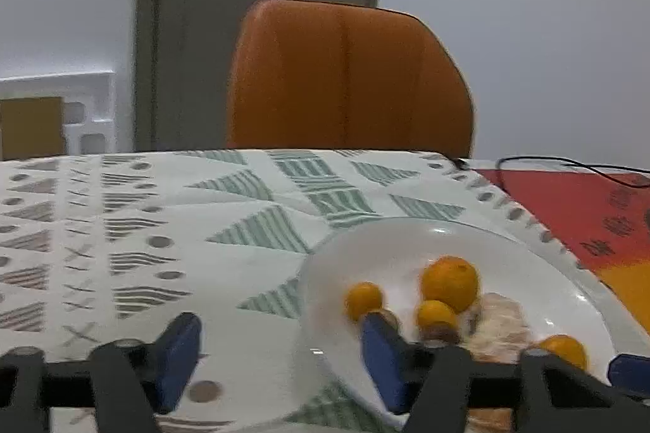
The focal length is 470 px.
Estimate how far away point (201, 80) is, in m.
1.63
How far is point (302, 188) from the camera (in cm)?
43.8
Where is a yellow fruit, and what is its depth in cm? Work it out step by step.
Location: (362, 298)
Edges: (345, 309), (380, 289)
Apparent size = √((380 - 345)² + (309 - 289)²) = 40 px
Real size ≈ 2.4 cm
Depth = focal length × real size / apparent size = 470 × 2.4 / 40 = 28.2 cm
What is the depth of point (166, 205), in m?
0.39
